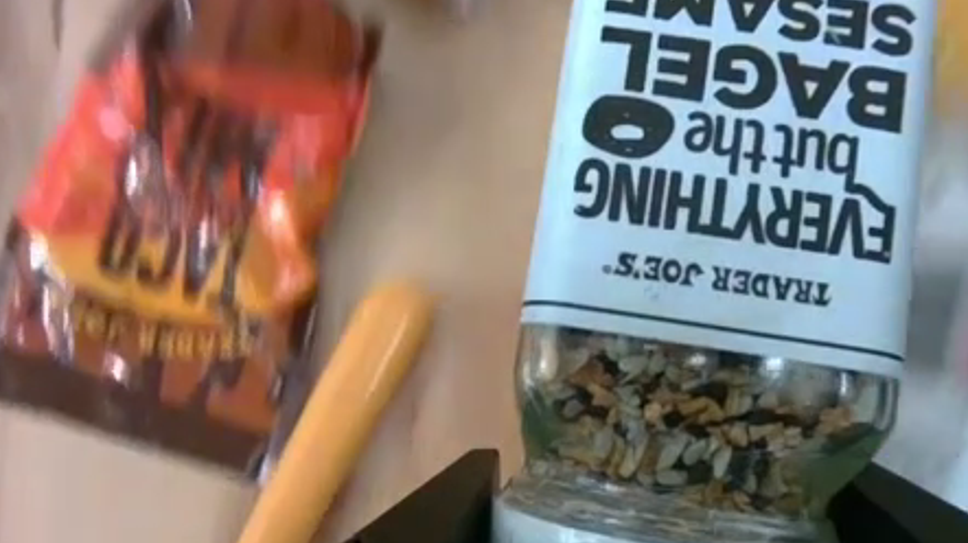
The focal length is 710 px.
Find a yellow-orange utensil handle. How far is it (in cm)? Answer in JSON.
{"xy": [323, 443], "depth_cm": 17.4}
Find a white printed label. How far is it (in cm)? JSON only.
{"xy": [706, 279], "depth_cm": 7.4}
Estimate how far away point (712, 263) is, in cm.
7.5
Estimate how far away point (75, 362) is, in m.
0.172
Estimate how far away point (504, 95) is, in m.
0.202
